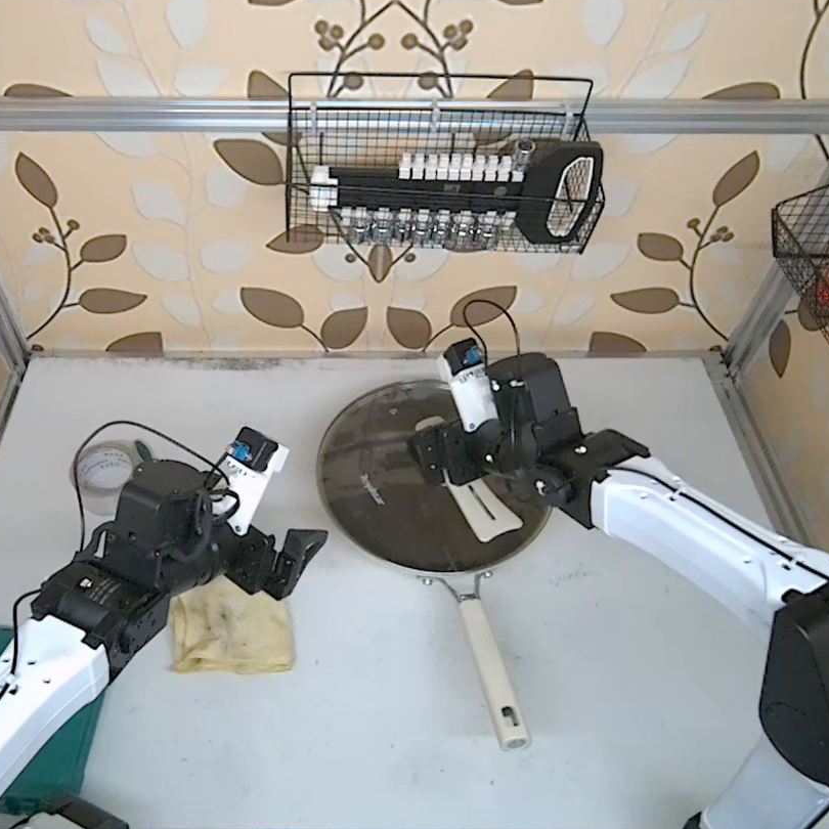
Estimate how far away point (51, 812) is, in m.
0.657
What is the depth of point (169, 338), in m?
1.242
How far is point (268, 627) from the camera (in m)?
0.902
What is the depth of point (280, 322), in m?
1.220
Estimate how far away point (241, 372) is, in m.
1.214
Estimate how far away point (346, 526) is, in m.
0.923
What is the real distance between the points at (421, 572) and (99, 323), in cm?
67.0
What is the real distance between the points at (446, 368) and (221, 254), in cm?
46.6
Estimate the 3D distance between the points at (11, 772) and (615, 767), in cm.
64.4
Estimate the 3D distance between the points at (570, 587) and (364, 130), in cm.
63.7
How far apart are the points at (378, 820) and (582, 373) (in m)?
0.763
